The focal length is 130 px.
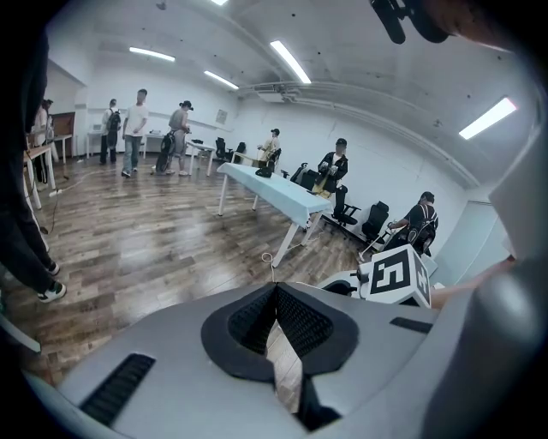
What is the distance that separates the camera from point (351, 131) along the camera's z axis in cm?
268.1

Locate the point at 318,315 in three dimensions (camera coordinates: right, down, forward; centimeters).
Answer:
(2.5, 5.8, 6.5)

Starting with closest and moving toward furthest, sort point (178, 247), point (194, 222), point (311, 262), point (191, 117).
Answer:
point (178, 247) → point (194, 222) → point (311, 262) → point (191, 117)

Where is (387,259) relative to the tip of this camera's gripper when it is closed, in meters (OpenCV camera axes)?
(0.142, 0.000, 0.028)

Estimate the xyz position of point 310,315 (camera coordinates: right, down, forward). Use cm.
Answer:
(2.2, 6.0, 6.9)

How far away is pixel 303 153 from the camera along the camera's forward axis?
348.6 centimetres

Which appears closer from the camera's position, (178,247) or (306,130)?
(178,247)

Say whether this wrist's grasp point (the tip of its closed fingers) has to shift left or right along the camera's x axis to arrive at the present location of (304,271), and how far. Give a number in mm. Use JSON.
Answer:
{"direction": "right", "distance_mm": 330}

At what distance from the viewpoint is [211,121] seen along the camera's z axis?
4.149 metres

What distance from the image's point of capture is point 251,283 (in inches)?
42.48

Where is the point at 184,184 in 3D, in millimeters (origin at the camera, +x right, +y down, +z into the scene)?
(-1811, -689, 2213)

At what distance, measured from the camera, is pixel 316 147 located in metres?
3.262

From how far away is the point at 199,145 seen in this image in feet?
8.245

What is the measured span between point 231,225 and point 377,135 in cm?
382.7

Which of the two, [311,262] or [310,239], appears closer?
[311,262]

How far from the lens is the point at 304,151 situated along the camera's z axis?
3.462 metres

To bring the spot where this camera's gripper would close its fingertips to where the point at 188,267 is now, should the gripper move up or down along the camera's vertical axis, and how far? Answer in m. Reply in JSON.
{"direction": "down", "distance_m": 0.362}

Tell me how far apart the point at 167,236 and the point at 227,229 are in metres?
0.708

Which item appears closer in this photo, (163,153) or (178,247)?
(178,247)

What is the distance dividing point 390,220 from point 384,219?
26.4 centimetres

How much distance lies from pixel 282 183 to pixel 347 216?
2076 millimetres

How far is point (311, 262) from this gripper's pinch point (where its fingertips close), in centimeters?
167.1

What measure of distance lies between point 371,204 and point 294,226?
275.2 cm

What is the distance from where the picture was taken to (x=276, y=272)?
129.8 cm

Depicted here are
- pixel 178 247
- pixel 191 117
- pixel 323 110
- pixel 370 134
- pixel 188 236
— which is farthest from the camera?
pixel 191 117

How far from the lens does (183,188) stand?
207.9 centimetres

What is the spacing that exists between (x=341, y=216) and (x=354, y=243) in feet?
2.334
